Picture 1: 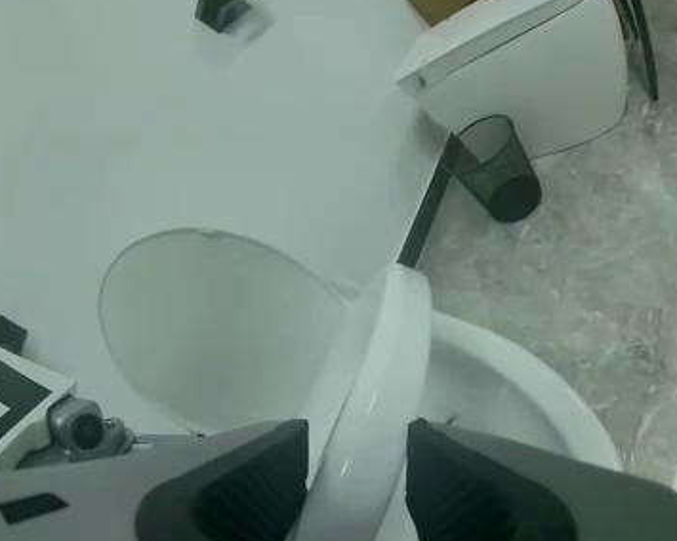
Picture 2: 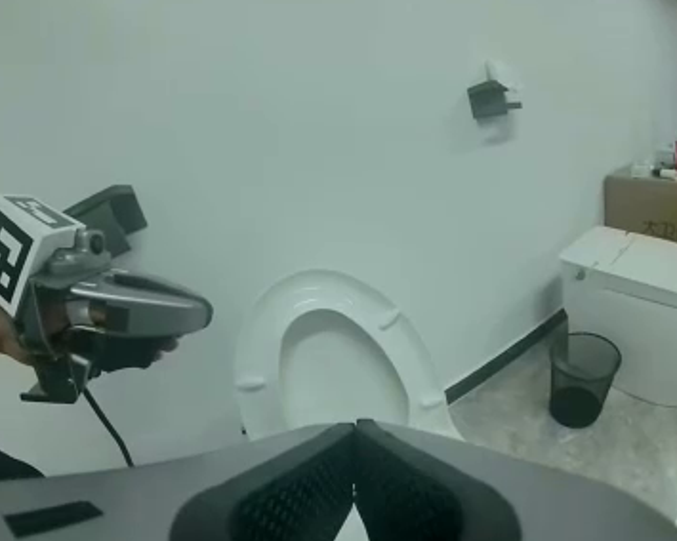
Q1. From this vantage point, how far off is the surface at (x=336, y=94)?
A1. 65.2 cm

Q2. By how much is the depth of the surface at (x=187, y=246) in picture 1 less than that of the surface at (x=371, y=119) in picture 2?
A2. 23.2 cm

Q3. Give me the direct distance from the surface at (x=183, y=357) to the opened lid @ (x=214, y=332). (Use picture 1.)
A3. 6.8 cm

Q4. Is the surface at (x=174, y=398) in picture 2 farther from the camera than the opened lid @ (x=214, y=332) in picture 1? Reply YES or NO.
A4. YES

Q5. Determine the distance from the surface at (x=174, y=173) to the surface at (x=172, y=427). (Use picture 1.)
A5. 67.4 cm

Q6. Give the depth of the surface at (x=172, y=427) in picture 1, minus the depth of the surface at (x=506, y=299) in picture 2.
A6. -32.6 cm

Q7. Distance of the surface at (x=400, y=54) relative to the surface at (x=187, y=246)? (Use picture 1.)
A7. 115.6 cm

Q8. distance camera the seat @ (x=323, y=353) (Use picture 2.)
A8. 48.4 cm

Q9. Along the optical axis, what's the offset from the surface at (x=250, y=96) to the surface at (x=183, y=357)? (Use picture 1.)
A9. -30.8 cm

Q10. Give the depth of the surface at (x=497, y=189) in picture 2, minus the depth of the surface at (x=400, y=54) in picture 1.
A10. -16.3 cm

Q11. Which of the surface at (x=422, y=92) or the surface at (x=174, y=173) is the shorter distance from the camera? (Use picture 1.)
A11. The surface at (x=174, y=173)

